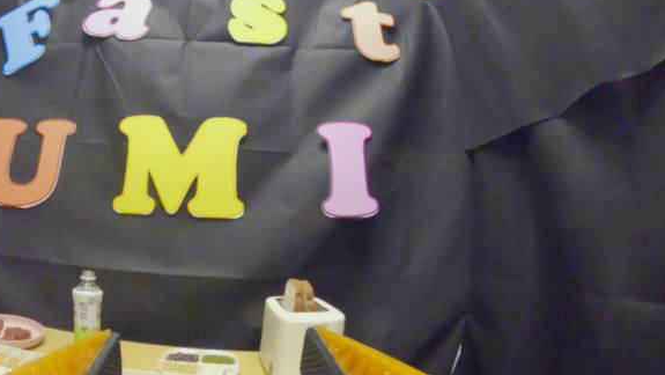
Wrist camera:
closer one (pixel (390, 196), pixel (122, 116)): Pixel (122, 116)
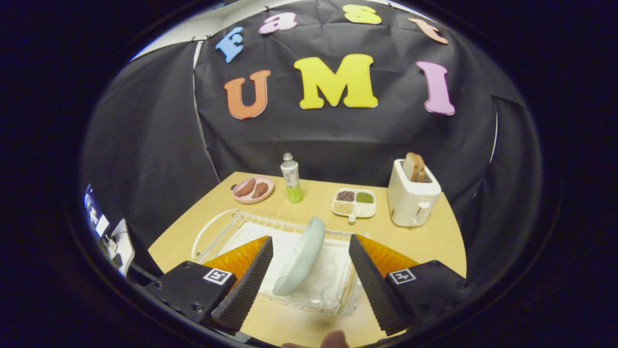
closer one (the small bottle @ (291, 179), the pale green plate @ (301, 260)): The pale green plate
